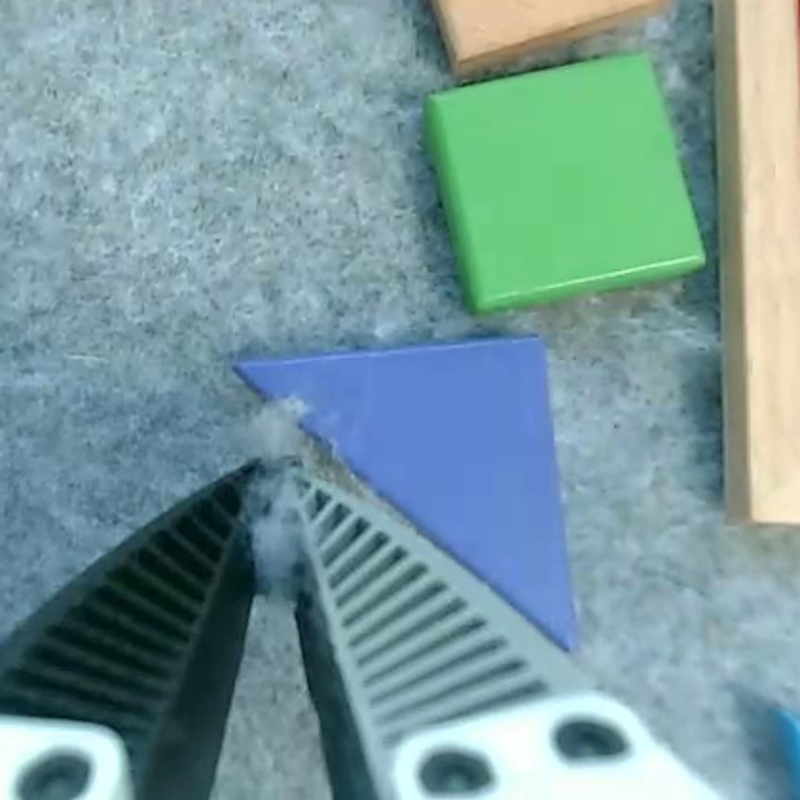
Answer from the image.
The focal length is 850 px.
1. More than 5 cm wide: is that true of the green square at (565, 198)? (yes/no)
no
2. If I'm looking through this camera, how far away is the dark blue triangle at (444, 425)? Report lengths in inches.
5.0 in
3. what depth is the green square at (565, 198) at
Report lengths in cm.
12.9 cm
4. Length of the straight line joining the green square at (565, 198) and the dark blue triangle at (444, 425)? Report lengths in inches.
1.5 in
